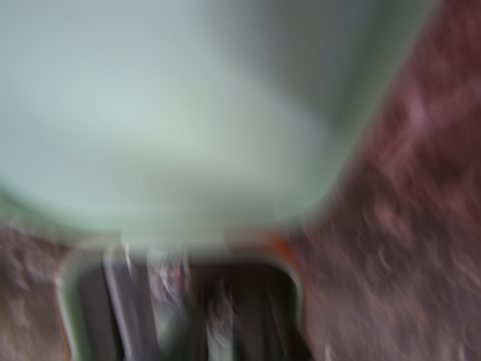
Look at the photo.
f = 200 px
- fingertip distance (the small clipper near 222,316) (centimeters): 1.0
